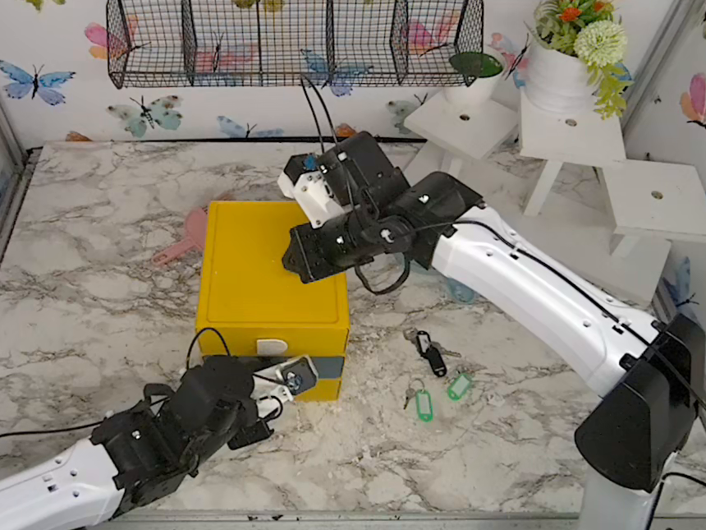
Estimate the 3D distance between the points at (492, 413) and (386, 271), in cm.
28.1
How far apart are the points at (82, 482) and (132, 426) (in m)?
0.085
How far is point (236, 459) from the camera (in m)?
0.863
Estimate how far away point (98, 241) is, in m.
1.099
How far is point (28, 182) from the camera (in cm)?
120.2
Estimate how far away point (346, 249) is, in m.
0.673
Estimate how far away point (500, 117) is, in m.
1.070
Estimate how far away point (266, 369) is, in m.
0.712
